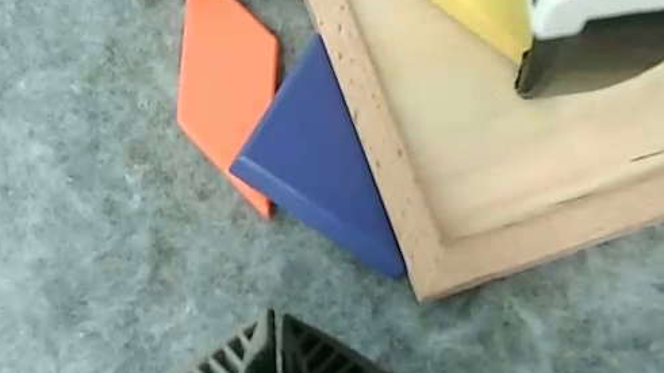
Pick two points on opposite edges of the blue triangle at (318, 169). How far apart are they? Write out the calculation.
True size ~ 2.4 cm
Opposite edges: (260, 191), (363, 153)
Apparent size = sqrt((363 - 260)**2 + (191 - 153)**2) = 110 px
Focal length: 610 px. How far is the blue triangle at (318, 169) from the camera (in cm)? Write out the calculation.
Distance = focal length * true size / apparent size = 610 * 2.4 / 110 = 13.3 cm
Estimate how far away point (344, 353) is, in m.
0.109
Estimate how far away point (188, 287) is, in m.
0.140
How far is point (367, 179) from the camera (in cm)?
13.4
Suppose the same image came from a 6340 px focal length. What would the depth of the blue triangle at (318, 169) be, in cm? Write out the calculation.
Distance = focal length * true size / apparent size = 6340 * 2.4 / 110 = 138.3 cm
